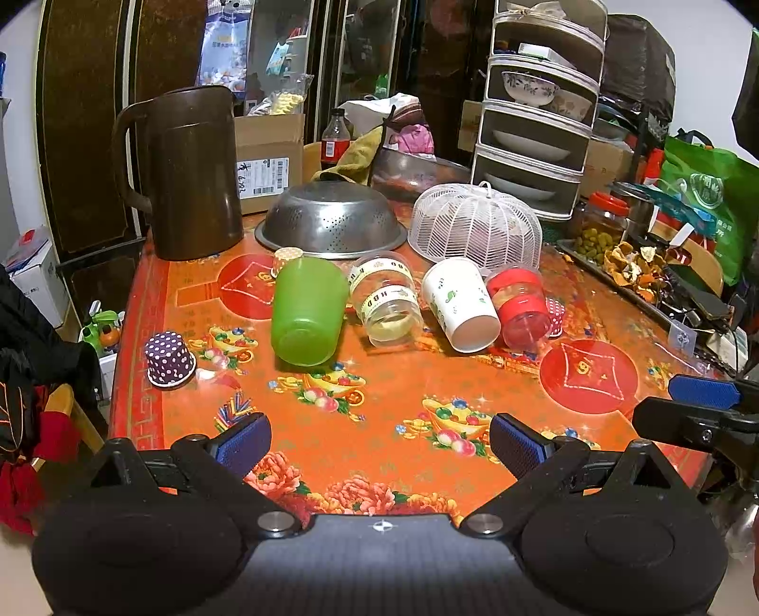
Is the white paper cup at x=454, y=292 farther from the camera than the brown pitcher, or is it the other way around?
brown pitcher
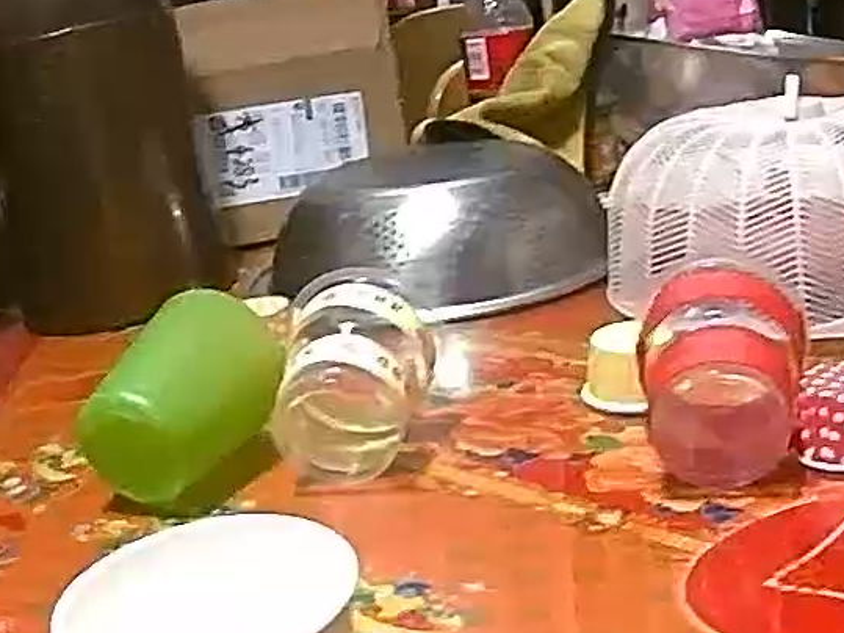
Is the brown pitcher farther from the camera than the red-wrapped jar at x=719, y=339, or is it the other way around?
brown pitcher
